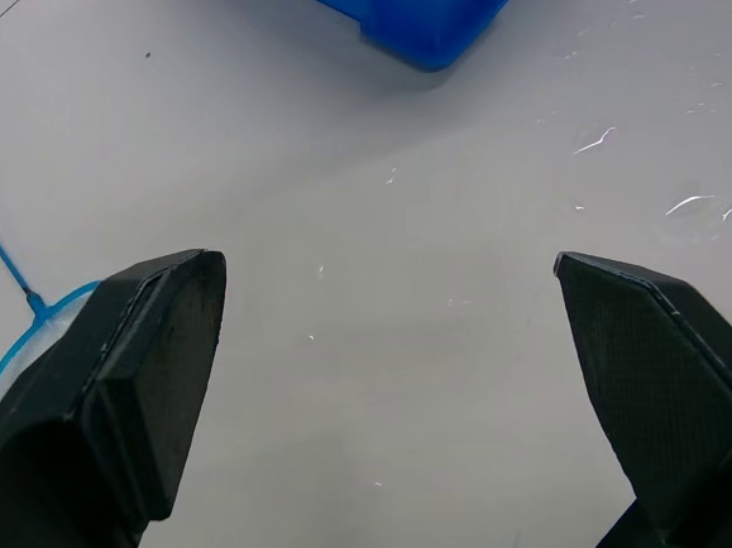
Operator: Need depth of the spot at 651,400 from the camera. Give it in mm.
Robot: roughly 69 mm
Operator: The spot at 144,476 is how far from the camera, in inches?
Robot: roughly 2.5 in
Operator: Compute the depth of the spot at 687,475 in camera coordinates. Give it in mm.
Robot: roughly 63 mm
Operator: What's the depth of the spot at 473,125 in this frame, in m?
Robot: roughly 0.192 m
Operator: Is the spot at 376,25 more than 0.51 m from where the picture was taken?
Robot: no
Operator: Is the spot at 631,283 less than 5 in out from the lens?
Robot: yes
